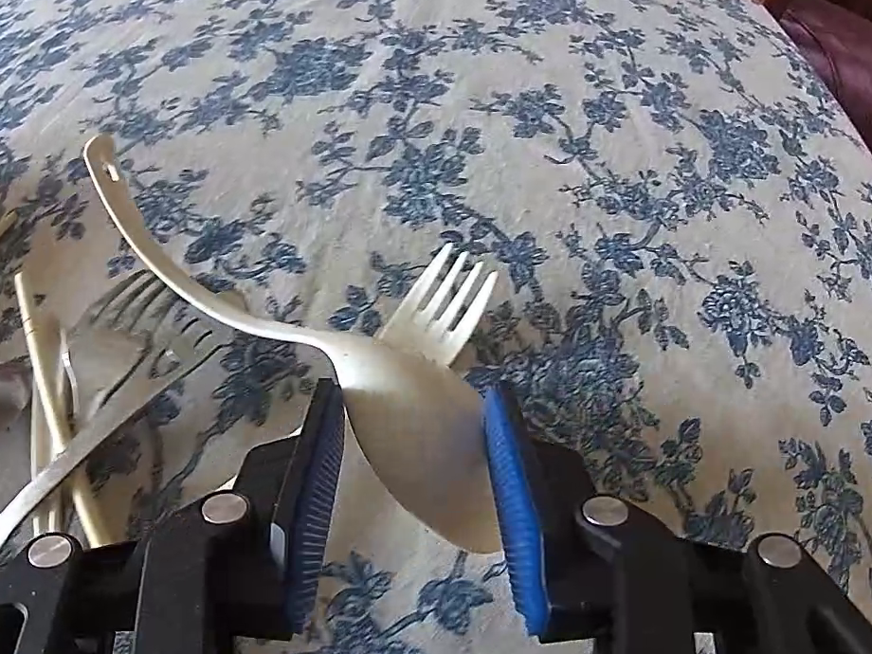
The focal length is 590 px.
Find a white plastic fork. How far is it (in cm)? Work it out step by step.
Position in the image: (435, 319)
Endpoints: (411, 286), (473, 332)
Span in the image = √((473 - 411)² + (332 - 286)²) = 77 px
Real span ≈ 2.5 cm
Depth = focal length · real span / span in the image = 590 · 2.5 / 77 = 19.2 cm
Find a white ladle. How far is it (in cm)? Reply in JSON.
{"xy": [414, 418], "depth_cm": 12.3}
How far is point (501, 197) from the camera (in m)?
0.230
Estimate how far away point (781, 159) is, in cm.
27.3
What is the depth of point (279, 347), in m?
0.177
